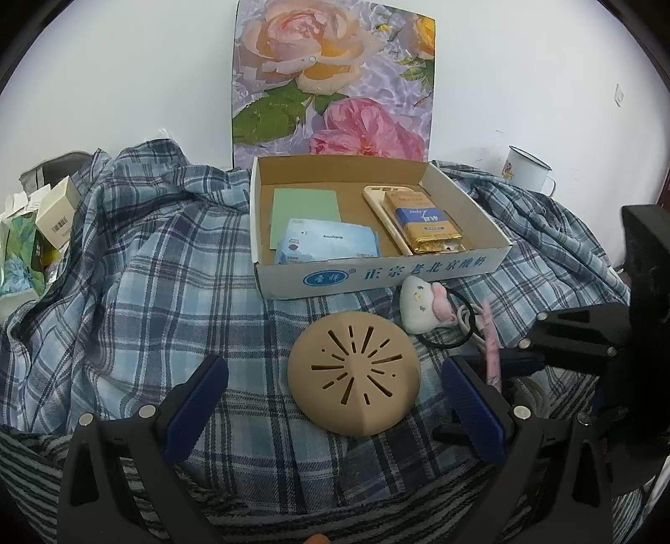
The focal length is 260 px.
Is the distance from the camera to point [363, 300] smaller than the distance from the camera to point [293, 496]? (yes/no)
No

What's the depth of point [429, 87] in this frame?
I'd estimate 289 millimetres.

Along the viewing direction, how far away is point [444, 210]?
306 millimetres.

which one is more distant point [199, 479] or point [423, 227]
I think point [423, 227].

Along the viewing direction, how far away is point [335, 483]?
Depth: 102 millimetres.

